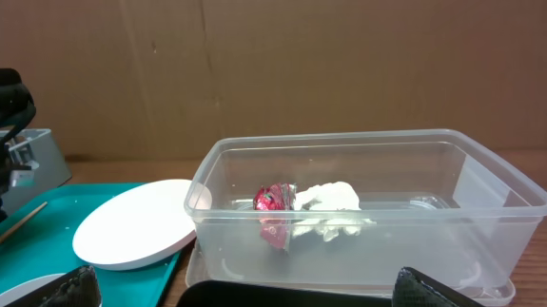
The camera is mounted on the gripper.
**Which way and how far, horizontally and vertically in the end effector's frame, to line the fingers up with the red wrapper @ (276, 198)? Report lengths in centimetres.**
Right by 3.9 cm, down by 13.1 cm.

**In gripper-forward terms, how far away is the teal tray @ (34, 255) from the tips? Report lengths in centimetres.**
Approximately 25.0 cm.

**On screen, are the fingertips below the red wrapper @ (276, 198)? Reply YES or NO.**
YES.

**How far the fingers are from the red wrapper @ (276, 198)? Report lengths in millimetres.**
Approximately 313 mm.

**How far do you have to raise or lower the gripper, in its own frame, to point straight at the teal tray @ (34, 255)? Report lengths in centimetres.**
Down by 20.2 cm.

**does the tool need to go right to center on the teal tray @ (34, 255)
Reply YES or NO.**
NO.

